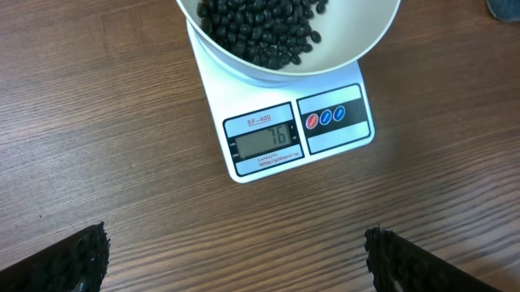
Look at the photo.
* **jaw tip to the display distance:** 0.17 m
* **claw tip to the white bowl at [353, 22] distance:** 0.21 m
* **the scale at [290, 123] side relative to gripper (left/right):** right
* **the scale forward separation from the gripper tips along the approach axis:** 0.18 m
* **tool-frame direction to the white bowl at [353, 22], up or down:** up
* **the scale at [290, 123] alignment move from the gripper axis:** right: 0.04 m and down: 0.03 m
